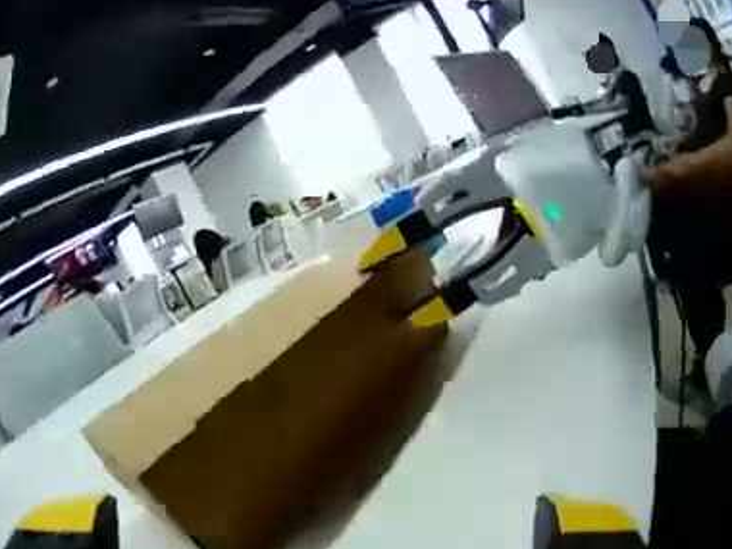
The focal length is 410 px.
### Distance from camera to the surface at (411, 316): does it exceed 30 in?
no

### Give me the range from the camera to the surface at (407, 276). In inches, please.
about 13.4 in

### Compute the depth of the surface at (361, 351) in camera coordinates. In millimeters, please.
about 291 mm

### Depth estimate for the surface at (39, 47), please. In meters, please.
about 1.777 m

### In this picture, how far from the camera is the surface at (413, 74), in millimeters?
about 4405 mm

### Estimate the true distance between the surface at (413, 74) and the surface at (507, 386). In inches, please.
about 190.7 in

